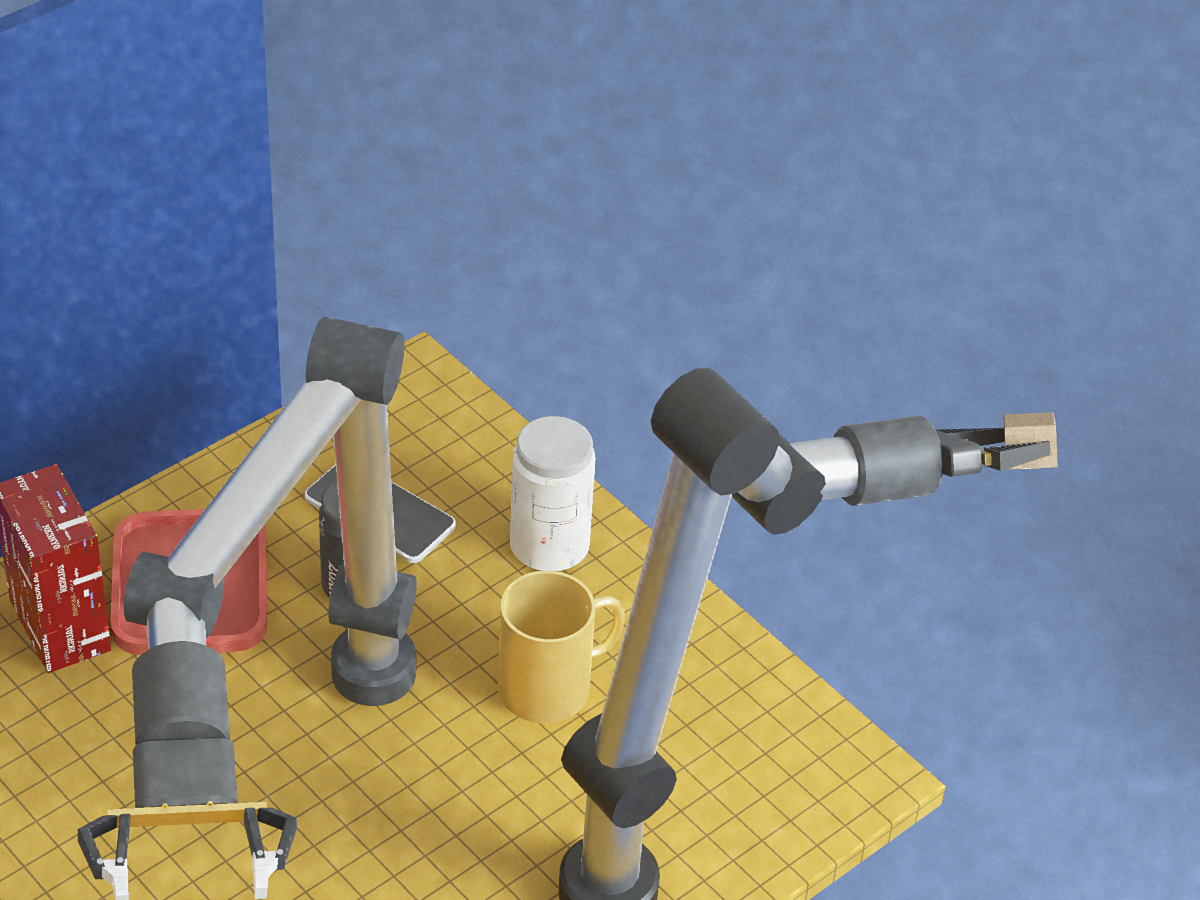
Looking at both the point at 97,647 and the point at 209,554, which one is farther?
the point at 97,647

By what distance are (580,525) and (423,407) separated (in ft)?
0.884

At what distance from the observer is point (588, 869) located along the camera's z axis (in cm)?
235.3

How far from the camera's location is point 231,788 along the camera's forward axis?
2.127 metres

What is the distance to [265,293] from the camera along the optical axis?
3142 mm

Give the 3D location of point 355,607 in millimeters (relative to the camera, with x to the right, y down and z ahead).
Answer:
(-216, 139, 2462)

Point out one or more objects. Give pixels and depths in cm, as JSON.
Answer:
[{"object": "jar", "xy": [552, 493], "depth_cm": 258.0}, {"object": "mug", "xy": [550, 645], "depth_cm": 245.7}]

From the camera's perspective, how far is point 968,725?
3360mm

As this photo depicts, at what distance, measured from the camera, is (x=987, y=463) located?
2.302 meters

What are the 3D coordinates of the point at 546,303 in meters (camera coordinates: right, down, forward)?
(-0.074, -0.203, 3.849)

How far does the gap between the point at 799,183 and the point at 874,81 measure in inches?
10.93

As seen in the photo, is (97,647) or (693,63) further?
(693,63)

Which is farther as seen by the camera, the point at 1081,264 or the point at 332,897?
the point at 1081,264

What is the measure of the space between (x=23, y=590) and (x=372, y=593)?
1.089ft

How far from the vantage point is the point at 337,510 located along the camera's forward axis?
8.351ft

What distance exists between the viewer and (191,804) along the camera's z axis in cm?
211.6

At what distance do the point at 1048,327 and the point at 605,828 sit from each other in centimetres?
175.0

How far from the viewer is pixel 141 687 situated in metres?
2.165
